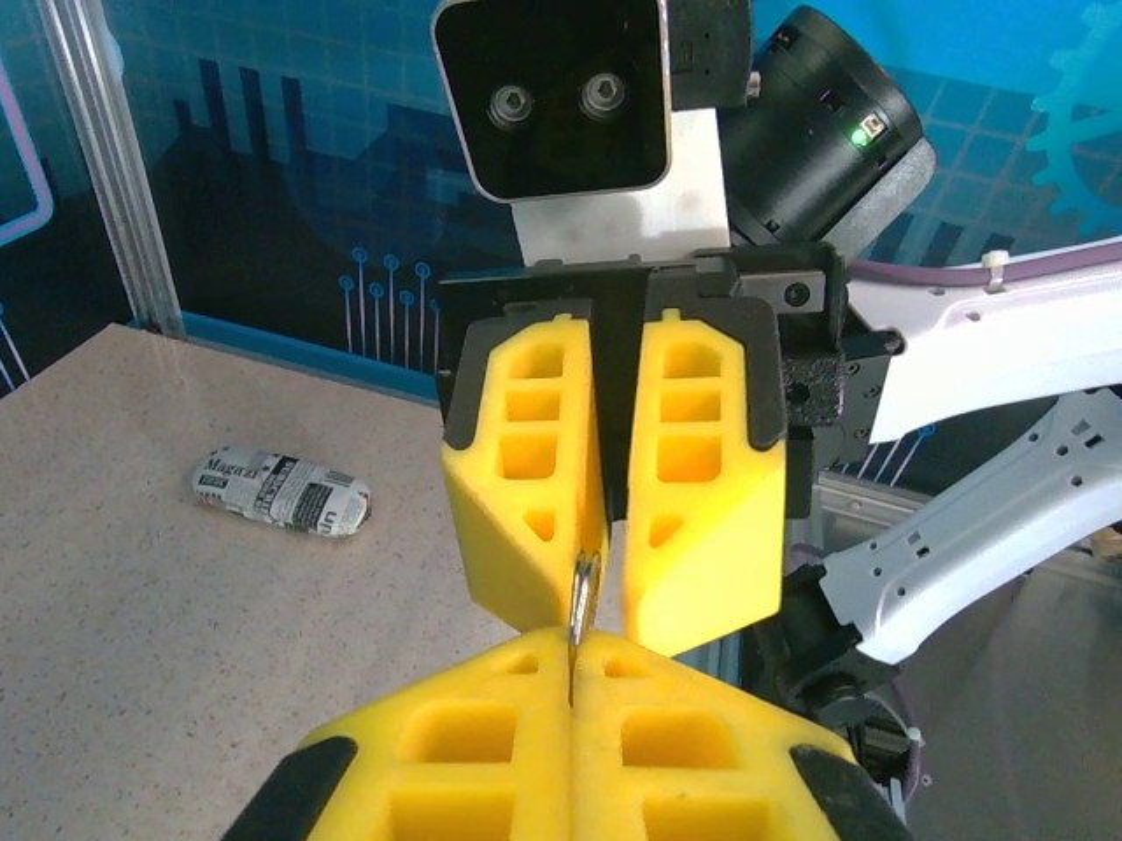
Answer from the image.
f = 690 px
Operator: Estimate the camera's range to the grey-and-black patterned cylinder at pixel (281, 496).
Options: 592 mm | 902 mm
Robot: 592 mm
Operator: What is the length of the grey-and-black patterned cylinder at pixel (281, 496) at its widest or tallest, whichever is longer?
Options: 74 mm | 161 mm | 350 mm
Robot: 161 mm
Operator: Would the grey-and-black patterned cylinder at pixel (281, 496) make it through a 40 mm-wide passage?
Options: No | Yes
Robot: No
